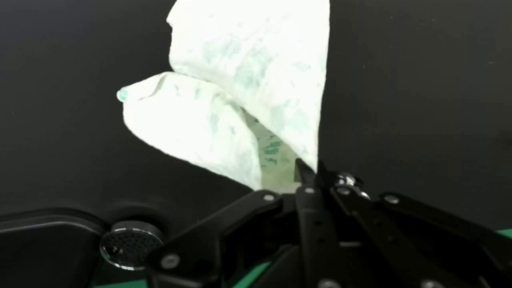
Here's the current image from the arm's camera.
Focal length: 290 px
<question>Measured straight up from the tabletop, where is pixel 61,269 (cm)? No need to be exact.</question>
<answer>Pixel 61,269 is 6 centimeters above the tabletop.</answer>
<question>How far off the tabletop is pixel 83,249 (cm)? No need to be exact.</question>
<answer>Relative to the tabletop, the height of pixel 83,249 is 3 centimeters.</answer>
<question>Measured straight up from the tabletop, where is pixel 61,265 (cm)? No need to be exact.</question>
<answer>Relative to the tabletop, the height of pixel 61,265 is 6 centimeters.</answer>
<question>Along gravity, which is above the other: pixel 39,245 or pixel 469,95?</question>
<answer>Of pixel 39,245 and pixel 469,95, pixel 39,245 is higher.</answer>
